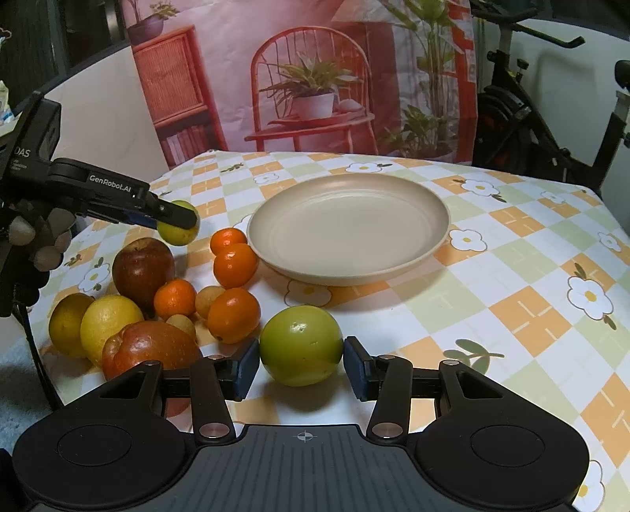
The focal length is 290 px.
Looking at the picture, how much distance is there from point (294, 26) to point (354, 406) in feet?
3.275

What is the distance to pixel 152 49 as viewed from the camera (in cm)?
61.0

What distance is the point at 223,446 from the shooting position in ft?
0.173

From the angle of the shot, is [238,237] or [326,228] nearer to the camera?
[238,237]

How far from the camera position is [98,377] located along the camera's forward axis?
0.196 m

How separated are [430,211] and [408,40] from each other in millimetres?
938

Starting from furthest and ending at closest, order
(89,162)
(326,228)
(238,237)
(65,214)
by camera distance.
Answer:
1. (89,162)
2. (326,228)
3. (238,237)
4. (65,214)

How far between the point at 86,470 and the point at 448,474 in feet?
0.226

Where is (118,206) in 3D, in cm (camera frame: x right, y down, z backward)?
(-14.5, -5.5, -19.5)

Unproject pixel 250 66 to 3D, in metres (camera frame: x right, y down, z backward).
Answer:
(-0.159, -0.648, -0.734)

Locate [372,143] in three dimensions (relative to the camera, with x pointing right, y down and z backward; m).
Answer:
(0.262, -0.486, -0.989)

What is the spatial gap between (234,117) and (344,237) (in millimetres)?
764

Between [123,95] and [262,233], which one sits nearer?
[262,233]

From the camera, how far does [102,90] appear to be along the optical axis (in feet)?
2.728

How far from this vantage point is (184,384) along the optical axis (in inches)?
3.46

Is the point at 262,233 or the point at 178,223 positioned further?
the point at 262,233

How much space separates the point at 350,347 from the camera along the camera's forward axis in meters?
0.122

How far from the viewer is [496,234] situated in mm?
253

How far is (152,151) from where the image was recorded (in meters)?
1.055

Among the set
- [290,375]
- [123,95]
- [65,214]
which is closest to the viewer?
[290,375]

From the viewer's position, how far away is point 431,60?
801 mm

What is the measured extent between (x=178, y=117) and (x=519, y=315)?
97.3 cm

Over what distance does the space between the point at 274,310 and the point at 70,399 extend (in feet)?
0.667
